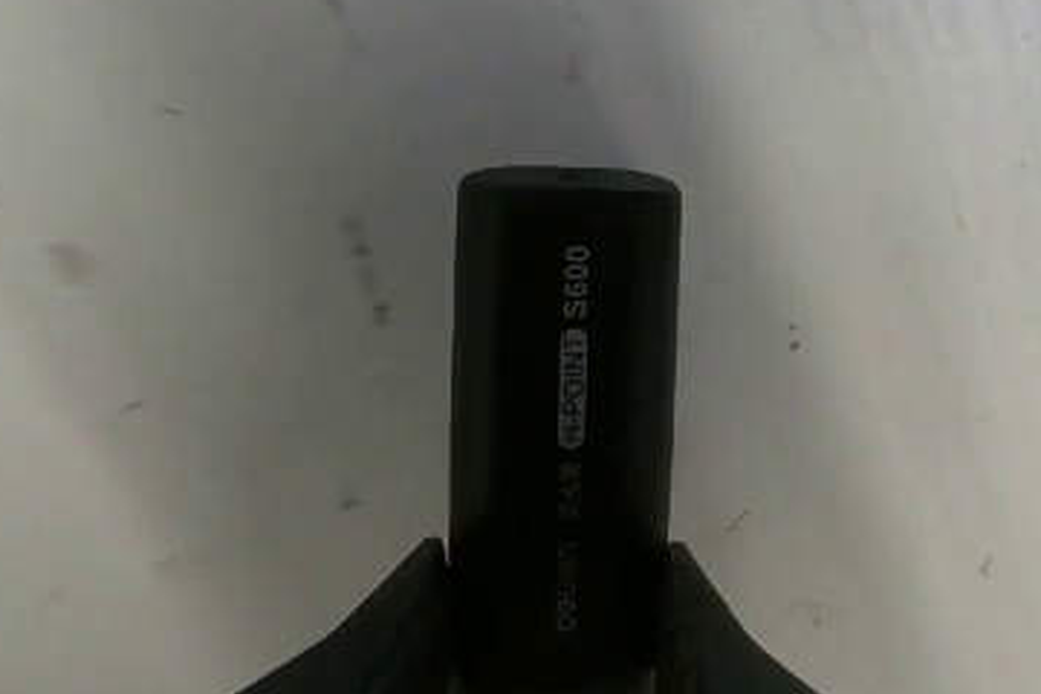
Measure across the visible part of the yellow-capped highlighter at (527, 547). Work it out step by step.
Physical size ≈ 2.5 cm
Edge pixels: (451, 545), (665, 551)
Apparent size = √((665 - 451)² + (551 - 545)²) = 214 px
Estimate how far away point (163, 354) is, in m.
0.156
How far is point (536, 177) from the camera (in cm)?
12.1
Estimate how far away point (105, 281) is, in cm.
15.1
